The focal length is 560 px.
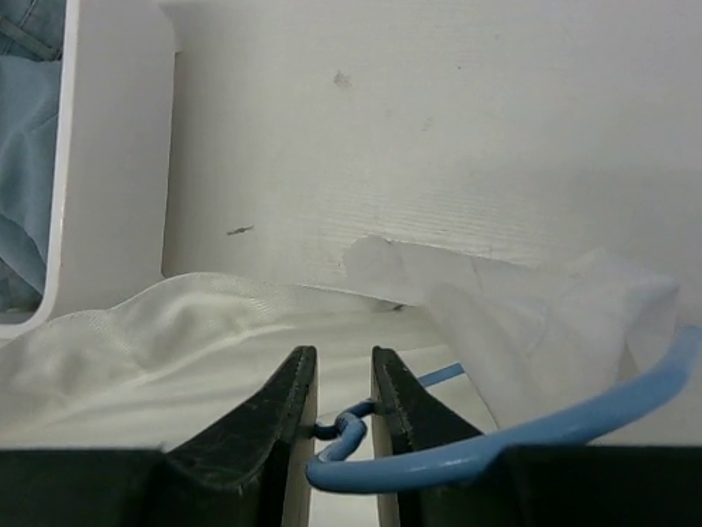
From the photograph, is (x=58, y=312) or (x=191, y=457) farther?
(x=58, y=312)

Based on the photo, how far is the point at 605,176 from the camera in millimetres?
442

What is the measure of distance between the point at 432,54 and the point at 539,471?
50.9 centimetres

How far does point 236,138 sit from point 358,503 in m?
0.36

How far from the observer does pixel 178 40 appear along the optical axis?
58.6 centimetres

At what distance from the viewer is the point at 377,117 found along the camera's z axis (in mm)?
509

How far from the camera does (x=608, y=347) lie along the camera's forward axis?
1.383 ft

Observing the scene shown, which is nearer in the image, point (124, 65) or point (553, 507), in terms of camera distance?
point (553, 507)

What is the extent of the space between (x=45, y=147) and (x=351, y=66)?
27.2 cm

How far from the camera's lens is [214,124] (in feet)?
1.85

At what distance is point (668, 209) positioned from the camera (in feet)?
1.40

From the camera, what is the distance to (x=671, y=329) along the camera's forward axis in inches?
16.91

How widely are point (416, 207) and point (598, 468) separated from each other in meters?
0.46

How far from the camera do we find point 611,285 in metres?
0.43

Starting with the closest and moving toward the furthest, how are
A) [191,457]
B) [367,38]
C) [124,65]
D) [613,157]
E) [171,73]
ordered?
1. [191,457]
2. [613,157]
3. [124,65]
4. [367,38]
5. [171,73]

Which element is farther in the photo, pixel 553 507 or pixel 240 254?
pixel 240 254

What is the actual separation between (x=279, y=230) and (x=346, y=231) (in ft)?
0.22

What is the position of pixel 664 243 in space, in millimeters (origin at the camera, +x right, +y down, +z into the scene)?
(240, -15, 424)

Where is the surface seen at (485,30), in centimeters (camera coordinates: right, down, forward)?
(11.6, -20.1, 48.4)

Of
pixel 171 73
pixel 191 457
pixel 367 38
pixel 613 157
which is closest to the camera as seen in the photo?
pixel 191 457

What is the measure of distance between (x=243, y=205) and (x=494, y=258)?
245 mm

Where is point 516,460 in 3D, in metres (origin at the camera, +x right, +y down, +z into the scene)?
(0.010, 0.012, 0.033)

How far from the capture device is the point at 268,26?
553mm
